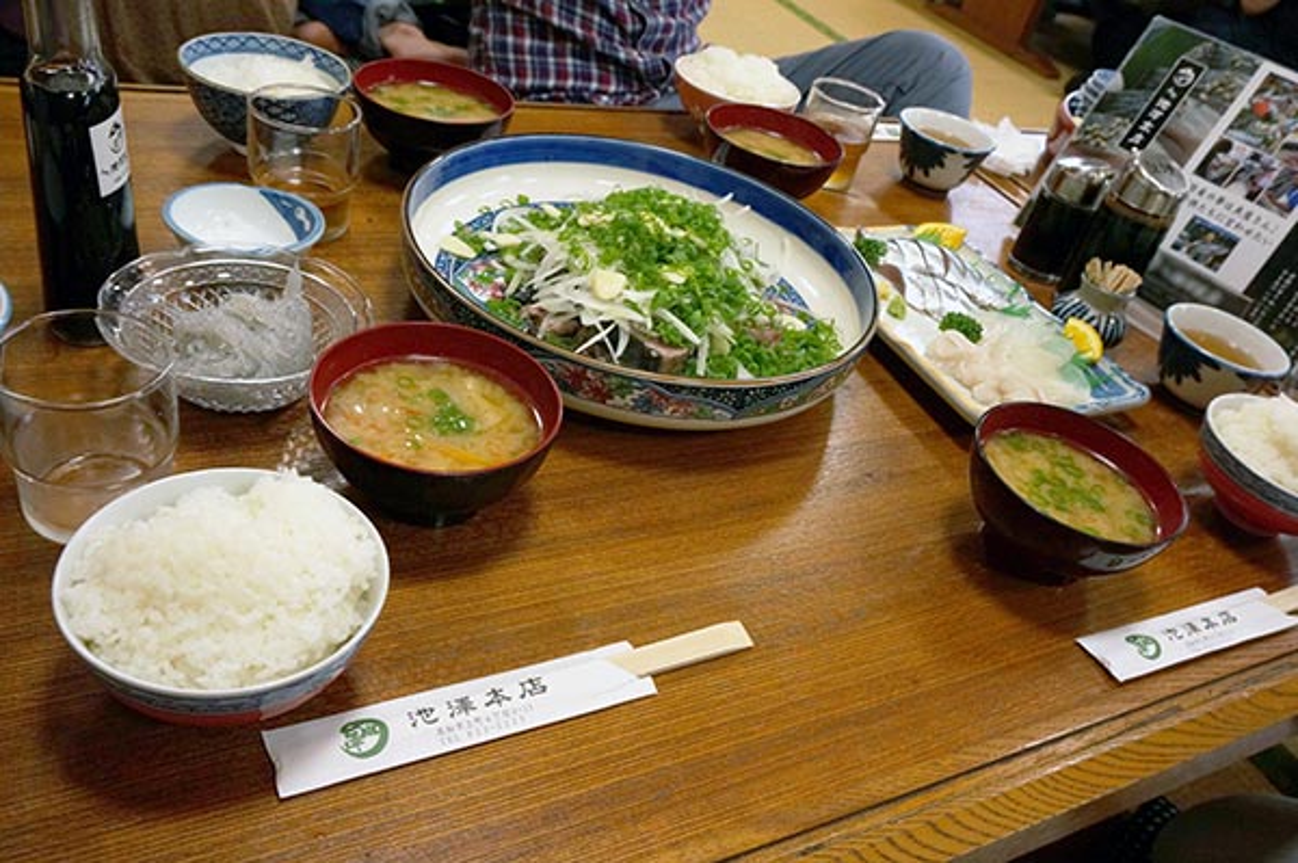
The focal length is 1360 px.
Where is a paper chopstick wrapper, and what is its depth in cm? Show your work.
Location: (479, 710)
Edges: (275, 766), (747, 636)
Size in the image = √((747 − 275)² + (766 − 636)²) = 490 px
Physical size ≈ 20.3 cm
Depth = focal length × physical size ÷ size in the image = 1360 × 20.3 ÷ 490 = 56.3 cm
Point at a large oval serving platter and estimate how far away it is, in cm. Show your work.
Location: (593, 178)
Edges: (407, 195), (866, 342)
Size in the image = √((866 − 407)² + (342 − 195)²) = 482 px
Physical size ≈ 30.8 cm
Depth = focal length × physical size ÷ size in the image = 1360 × 30.8 ÷ 482 = 86.9 cm
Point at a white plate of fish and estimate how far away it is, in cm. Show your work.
Location: (996, 321)
Edges: (846, 232), (1117, 412)
Size in the image = √((1117 − 846)² + (412 − 232)²) = 325 px
Physical size ≈ 20.7 cm
Depth = focal length × physical size ÷ size in the image = 1360 × 20.7 ÷ 325 = 86.6 cm
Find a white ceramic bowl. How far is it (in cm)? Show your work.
Location: (230, 697)
Edges: (61, 554), (338, 671)
Size in the image = √((338 − 61)² + (671 − 554)²) = 301 px
Physical size ≈ 11.1 cm
Depth = focal length × physical size ÷ size in the image = 1360 × 11.1 ÷ 301 = 50.2 cm
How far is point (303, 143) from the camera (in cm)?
80.3
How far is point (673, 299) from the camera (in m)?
0.77
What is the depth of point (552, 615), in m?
0.62
